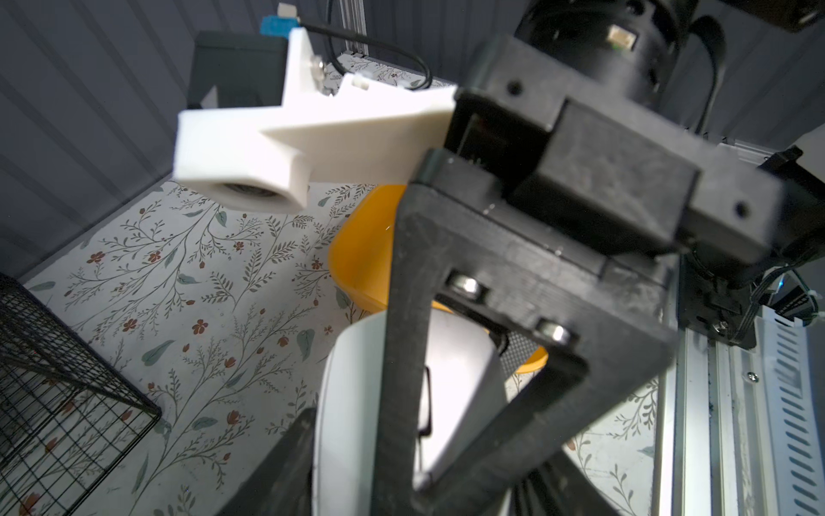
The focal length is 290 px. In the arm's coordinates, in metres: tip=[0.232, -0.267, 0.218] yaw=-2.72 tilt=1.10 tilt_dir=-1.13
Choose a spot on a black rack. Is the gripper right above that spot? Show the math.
Black rack: pixel (75, 416)
Where the gripper would land: (412, 420)
Gap right in the picture ≈ -0.336 m
Gap up in the picture ≈ 0.033 m
Picture right, in the arm's axes = (cos(yaw), sin(yaw)) = (cos(-2.72), sin(-2.72)) = (-0.912, -0.409)
Picture up, in the arm's axes = (-sin(yaw), cos(yaw)) = (0.409, -0.912)
Move = gap right * picture right + gap up * picture up = -0.336 * (-0.912, -0.409) + 0.033 * (0.409, -0.912) = (0.320, 0.107) m
Goal = tip + move = (0.232, -0.267) + (0.320, 0.107) = (0.552, -0.160) m
Length of the move = sqrt(0.320^2 + 0.107^2) = 0.337 m
Lined up (within 0.02 m)? 0.337 >= 0.02, so no
